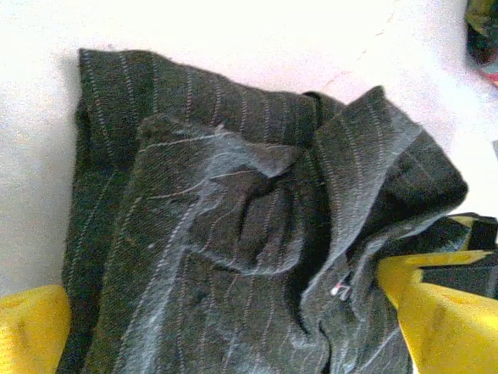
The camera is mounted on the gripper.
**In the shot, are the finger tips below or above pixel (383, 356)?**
Above

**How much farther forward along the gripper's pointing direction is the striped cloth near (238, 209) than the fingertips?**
Around 56 mm

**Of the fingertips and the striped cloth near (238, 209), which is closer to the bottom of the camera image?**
The fingertips

